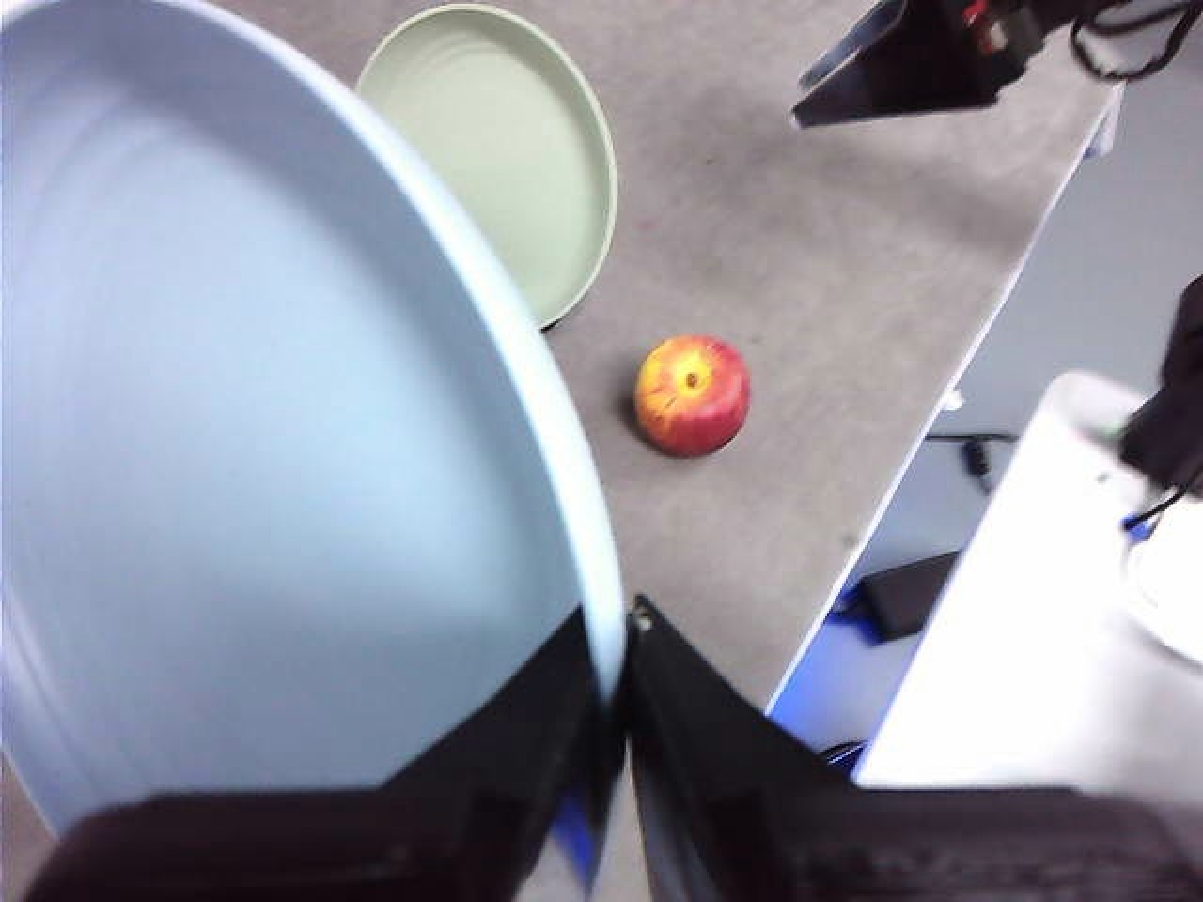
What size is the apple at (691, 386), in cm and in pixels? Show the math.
True size ≈ 7.3 cm
Endpoints: (691, 335), (691, 455)
Size in the image = 455 - 335 = 120 px
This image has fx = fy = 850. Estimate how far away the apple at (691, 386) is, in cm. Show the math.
Distance = focal length * true size / size in the image = 850 * 7.3 / 120 = 51.7 cm
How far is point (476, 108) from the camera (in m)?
0.531
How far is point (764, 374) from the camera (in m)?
0.591
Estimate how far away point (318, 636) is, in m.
0.171
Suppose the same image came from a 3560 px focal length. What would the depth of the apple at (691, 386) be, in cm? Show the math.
Distance = focal length * true size / size in the image = 3560 * 7.3 / 120 = 216.6 cm
